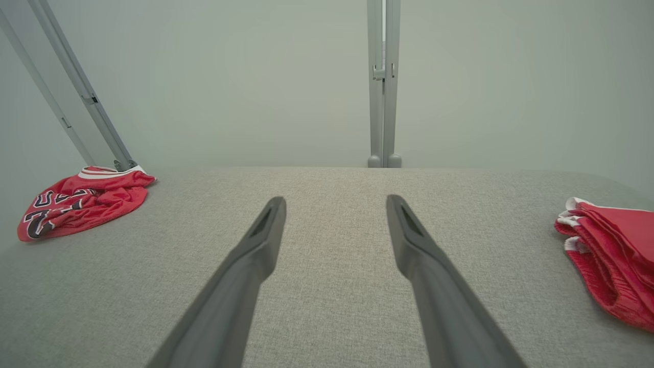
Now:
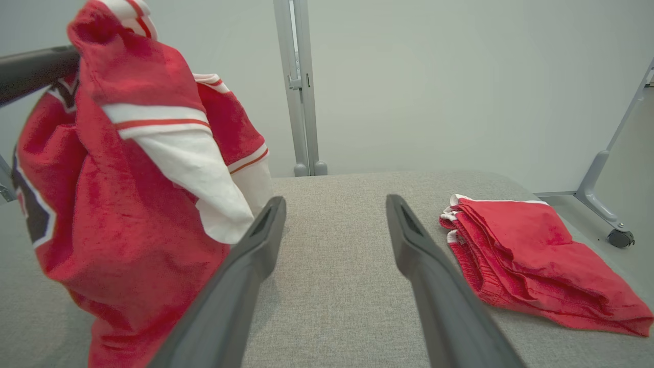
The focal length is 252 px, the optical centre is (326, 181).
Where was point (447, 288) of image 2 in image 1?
on the gripper
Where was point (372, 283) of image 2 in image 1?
[481, 282]
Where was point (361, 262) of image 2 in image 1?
[466, 260]
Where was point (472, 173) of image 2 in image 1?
[584, 176]
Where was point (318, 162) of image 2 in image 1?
[392, 155]
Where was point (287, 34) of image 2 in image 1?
[377, 23]
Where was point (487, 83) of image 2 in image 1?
[601, 75]
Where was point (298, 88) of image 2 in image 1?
[381, 78]
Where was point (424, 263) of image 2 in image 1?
on the gripper
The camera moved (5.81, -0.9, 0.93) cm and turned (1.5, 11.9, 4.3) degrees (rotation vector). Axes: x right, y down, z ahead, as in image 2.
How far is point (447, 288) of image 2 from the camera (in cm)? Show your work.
In image 1: it moves with the camera, so can't triangulate
Estimated depth ~ 6.7 cm
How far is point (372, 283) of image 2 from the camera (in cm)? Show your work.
In image 1: (481, 282)
Lens distortion: small
Corrected for the turn = (481, 282) rotated by (-1.5, -11.9, -4.3) degrees = (424, 270)
Disparity in x = 424 - 372 = 52 px
Pixels from centre = 424 - 326 = 98 px
Depth = (focal length * move right - pixels from centre * move ahead) / disparity = (252 * 5.81 - 98 * 0.93) / 52 = (1464.12 - 91.14) / 52 = 1372.98 / 52 = 26.4 cm
